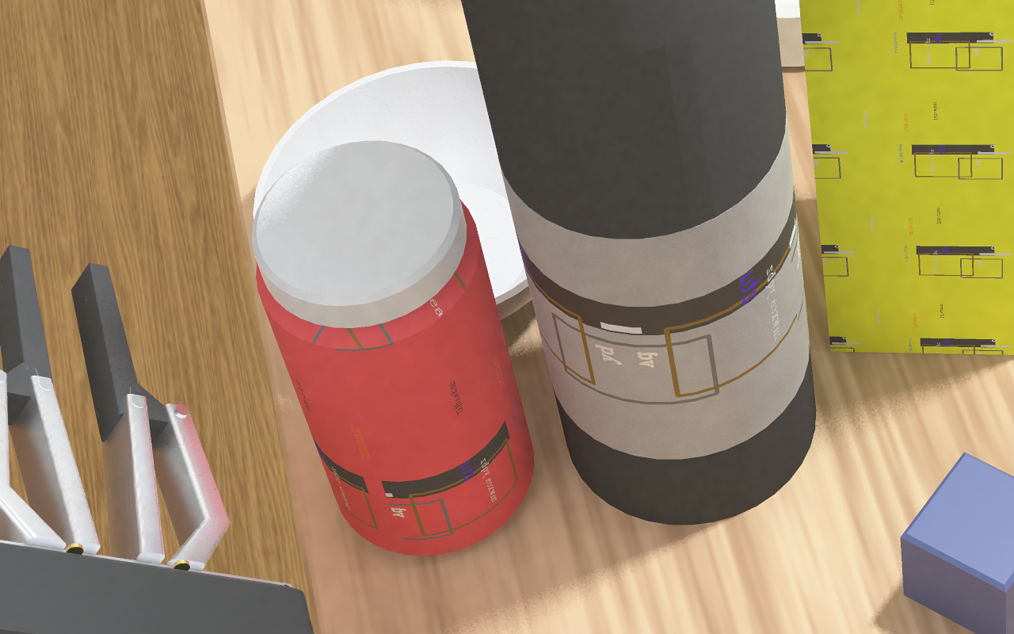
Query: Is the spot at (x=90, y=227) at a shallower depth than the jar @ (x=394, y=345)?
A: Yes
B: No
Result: B
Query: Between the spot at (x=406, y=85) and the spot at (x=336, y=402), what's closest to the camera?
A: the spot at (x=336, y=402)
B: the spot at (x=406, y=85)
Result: A
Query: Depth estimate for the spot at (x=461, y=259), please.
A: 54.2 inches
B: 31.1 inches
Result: B
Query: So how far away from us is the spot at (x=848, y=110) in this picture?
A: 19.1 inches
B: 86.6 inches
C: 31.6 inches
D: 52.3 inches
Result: C
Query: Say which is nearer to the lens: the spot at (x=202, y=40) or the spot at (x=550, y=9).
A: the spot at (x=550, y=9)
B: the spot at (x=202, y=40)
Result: A
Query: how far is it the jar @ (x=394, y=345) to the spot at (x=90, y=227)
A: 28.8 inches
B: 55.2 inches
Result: B
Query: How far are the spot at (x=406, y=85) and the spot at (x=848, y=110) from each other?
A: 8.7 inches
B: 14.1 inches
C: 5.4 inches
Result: A
